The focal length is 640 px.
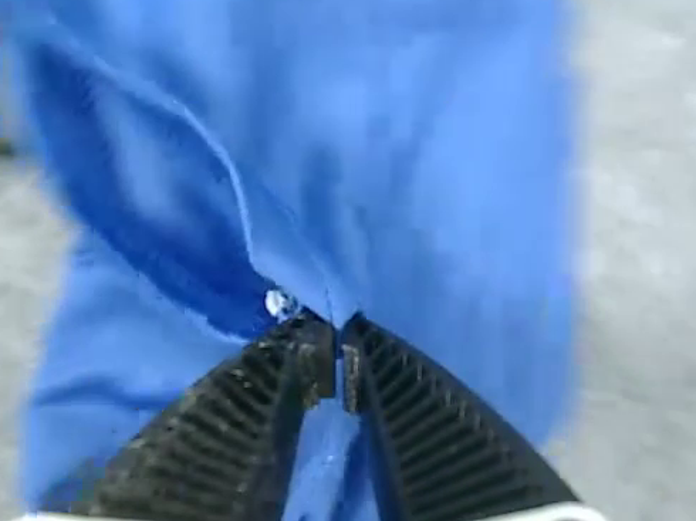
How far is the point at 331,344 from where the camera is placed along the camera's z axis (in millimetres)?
126

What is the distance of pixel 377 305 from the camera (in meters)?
0.17

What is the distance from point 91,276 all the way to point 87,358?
21 millimetres

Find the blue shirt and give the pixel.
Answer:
[362,124]

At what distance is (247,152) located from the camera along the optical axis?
16.7cm

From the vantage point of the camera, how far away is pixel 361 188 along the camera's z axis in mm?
170

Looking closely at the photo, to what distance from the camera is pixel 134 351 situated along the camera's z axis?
16.8 centimetres

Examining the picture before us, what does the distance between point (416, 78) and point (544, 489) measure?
0.380ft

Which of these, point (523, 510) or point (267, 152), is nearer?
point (523, 510)

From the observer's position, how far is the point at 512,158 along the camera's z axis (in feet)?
0.57

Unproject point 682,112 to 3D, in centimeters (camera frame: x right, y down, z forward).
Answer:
(9.8, -4.3, 18.5)

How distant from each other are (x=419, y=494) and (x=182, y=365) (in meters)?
0.09

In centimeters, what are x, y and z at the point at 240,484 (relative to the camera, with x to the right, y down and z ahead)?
(-1.4, 3.0, 8.8)

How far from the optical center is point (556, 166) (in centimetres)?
17.9

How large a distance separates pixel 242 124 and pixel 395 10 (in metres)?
0.05

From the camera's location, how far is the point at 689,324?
0.630 ft
